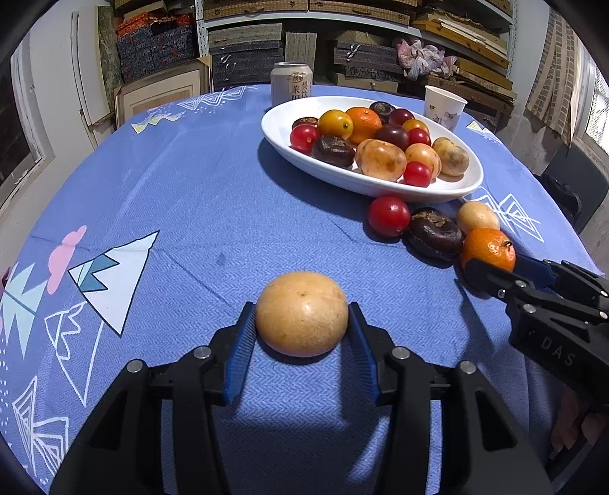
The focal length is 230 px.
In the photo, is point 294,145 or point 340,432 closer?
point 340,432

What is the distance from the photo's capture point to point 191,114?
1.160 ft

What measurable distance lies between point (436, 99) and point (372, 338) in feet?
1.151

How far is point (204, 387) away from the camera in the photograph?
0.061 metres

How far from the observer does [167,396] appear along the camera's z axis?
6.1 cm

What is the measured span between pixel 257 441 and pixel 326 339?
6.3 cm

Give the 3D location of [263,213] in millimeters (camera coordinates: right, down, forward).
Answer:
(-29, -29, 179)

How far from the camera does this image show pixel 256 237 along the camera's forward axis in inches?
6.40

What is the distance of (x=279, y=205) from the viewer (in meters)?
0.185

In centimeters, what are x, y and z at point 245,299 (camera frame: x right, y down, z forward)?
(-3.3, 2.9, 13.3)

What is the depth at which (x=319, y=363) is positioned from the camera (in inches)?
4.32

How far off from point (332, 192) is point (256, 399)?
0.544 ft

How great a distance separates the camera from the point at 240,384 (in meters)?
0.079

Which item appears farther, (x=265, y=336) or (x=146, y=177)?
(x=146, y=177)

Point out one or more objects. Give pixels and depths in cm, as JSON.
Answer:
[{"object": "orange mandarin", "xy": [488, 248], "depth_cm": 11.9}, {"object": "red tomato", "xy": [388, 216], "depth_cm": 14.8}, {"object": "white oval plate", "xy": [449, 190], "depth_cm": 14.7}, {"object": "blue patterned cloth", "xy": [190, 171], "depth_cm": 22.1}, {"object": "tan round fruit", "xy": [302, 313], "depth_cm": 9.9}, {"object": "drink can", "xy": [291, 83], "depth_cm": 27.5}]

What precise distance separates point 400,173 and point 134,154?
357 millimetres

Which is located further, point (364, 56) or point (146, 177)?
point (364, 56)

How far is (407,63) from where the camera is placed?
2.711ft
